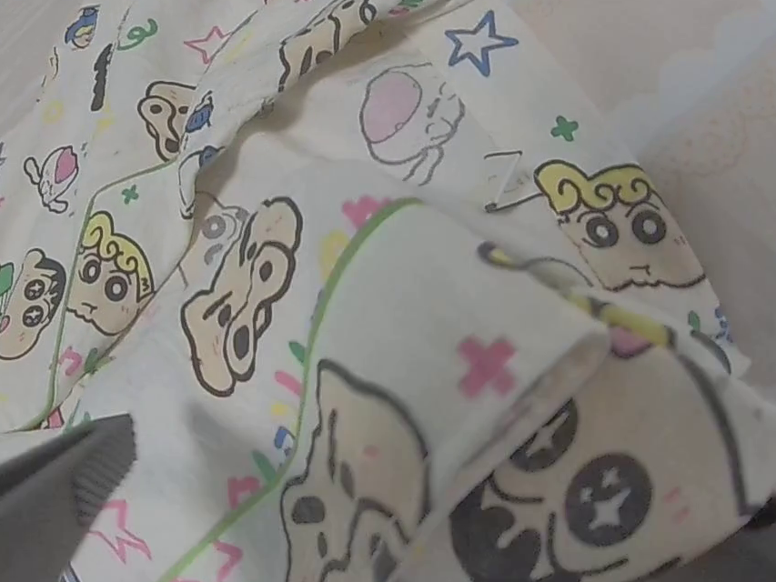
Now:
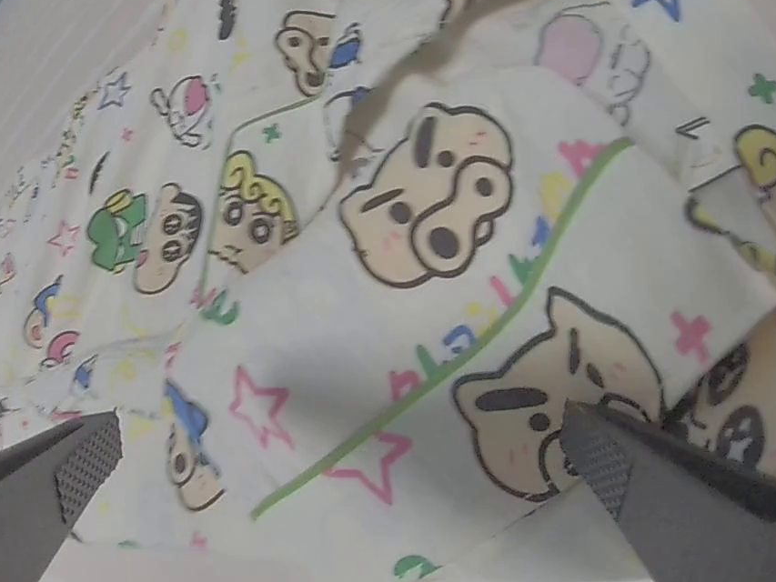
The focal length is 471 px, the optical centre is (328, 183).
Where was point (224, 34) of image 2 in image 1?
[96, 105]
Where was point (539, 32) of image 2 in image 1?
[367, 87]
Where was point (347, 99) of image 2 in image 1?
[197, 159]
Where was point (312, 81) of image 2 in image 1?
[170, 146]
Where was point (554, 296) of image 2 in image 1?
moved
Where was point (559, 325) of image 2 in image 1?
moved
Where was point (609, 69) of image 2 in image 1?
[426, 118]
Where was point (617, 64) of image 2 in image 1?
[433, 113]
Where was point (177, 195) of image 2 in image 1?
[41, 260]
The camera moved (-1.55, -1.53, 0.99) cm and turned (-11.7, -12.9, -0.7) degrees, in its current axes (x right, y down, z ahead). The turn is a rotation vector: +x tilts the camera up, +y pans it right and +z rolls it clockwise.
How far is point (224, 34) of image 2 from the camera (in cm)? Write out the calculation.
Match in image 1: (96, 105)
Lens distortion: too large to triangulate
Depth by eye: about 24.2 cm
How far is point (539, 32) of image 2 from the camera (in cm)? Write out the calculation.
Match in image 1: (367, 87)
Lens distortion: too large to triangulate
Depth by eye: about 13.0 cm
